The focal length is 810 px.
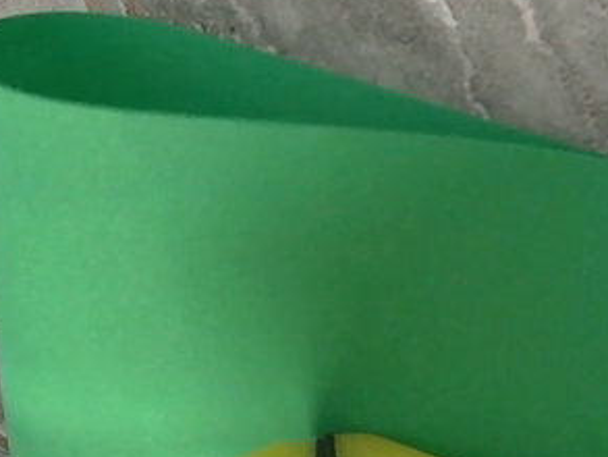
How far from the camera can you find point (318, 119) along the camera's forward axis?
3.26 inches

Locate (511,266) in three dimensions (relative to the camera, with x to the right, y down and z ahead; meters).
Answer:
(0.019, 0.004, 0.076)

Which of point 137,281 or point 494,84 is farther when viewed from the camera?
point 137,281

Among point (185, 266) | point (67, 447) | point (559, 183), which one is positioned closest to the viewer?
point (559, 183)

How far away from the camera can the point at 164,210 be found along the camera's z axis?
3.56 inches

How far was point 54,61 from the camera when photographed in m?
0.098

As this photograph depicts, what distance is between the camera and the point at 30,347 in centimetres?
11.2

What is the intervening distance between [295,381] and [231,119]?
1.18 inches

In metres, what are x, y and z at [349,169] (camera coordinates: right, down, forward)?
(0.004, -0.006, 0.078)

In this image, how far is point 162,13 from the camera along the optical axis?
9.2 cm

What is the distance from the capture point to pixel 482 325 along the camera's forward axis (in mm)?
79

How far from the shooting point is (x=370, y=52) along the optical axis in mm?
78

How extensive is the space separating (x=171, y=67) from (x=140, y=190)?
14 millimetres

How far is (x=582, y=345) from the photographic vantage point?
7.5cm

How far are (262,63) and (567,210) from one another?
0.035 m

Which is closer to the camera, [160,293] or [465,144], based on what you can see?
[465,144]

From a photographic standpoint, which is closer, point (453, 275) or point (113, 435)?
point (453, 275)

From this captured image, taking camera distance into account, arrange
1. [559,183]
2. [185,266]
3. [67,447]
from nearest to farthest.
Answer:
[559,183], [185,266], [67,447]

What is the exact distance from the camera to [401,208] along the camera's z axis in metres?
0.078

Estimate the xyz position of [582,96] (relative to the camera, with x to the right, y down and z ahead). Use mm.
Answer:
(24, -11, 68)

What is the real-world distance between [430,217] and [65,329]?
0.176 feet

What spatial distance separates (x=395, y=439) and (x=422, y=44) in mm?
42
